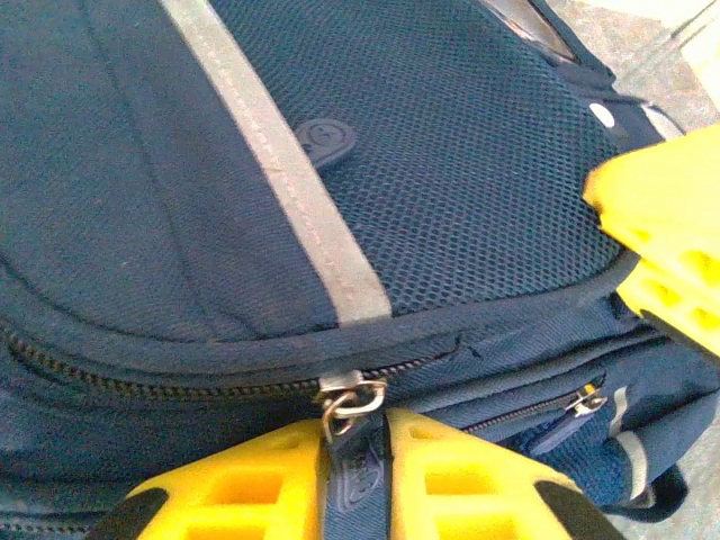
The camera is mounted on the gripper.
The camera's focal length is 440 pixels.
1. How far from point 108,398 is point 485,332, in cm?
about 6.7 centimetres
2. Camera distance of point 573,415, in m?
about 0.154 metres
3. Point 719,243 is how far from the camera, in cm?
about 8.9 centimetres
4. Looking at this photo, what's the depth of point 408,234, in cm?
about 8.6 centimetres
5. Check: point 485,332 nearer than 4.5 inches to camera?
yes
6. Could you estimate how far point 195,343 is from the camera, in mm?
about 68 millimetres
